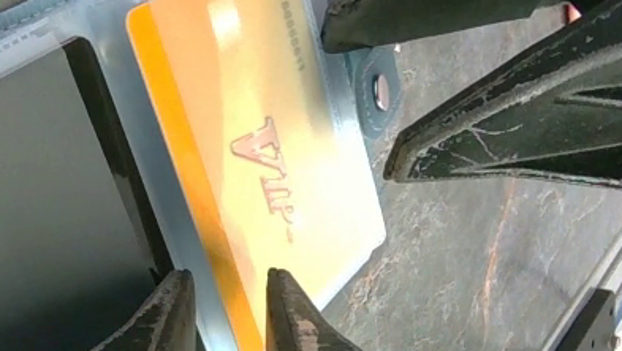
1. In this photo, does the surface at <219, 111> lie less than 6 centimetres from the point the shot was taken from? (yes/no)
No.
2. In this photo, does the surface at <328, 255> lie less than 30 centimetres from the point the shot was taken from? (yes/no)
Yes.
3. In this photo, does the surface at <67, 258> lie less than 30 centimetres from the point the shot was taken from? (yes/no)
Yes.
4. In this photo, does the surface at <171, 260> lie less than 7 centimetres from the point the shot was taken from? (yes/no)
No.
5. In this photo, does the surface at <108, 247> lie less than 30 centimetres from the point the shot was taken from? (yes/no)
Yes.
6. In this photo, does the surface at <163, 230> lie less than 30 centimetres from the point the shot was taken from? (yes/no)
Yes.
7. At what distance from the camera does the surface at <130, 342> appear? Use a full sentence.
Along the camera's viewing axis, the surface at <130, 342> is 9.9 centimetres out.
